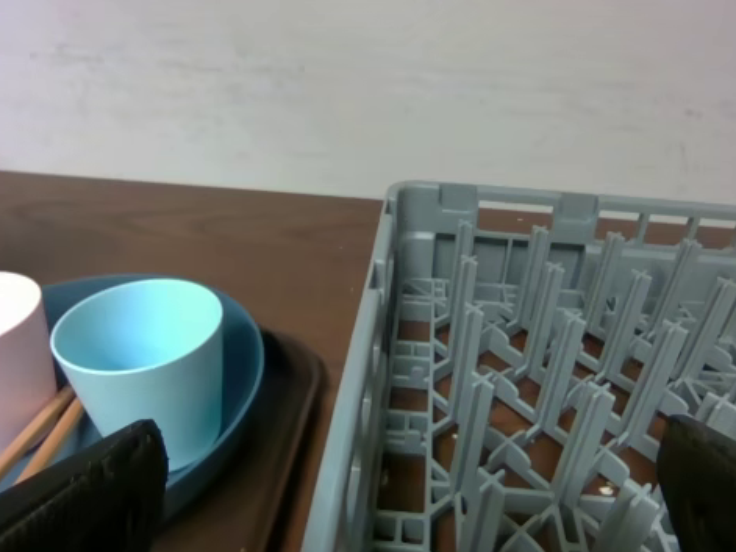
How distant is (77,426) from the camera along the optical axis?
0.941 feet

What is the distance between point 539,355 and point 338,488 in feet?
0.71

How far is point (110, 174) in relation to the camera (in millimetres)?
650

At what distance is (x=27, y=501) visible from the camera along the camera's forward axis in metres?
0.07

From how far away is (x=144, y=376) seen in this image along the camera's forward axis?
22.6cm

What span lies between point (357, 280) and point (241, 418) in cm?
22.6

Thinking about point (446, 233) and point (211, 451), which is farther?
point (446, 233)

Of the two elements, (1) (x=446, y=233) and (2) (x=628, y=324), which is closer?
(2) (x=628, y=324)

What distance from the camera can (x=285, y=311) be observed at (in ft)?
1.37

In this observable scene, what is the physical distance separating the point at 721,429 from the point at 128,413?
32.2 cm

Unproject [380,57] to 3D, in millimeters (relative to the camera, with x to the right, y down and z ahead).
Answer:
(14, -232, 537)

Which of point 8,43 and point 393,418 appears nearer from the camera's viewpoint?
point 393,418

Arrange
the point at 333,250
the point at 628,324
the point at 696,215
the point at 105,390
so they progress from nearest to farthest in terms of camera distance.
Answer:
1. the point at 105,390
2. the point at 628,324
3. the point at 696,215
4. the point at 333,250

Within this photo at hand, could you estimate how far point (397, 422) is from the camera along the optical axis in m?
0.30

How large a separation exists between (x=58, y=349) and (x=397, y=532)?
0.18m

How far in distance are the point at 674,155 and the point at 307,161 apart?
0.42 m

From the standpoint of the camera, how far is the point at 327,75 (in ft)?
1.82

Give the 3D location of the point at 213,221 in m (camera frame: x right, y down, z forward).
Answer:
(-0.165, -0.059, 0.558)

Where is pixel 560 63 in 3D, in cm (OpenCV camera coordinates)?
(20.2, -22.3, 51.7)

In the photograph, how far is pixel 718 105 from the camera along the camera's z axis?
1.695 ft

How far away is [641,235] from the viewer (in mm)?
393

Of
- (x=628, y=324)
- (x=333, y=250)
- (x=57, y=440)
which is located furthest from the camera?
(x=333, y=250)

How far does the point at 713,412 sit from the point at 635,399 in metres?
0.05
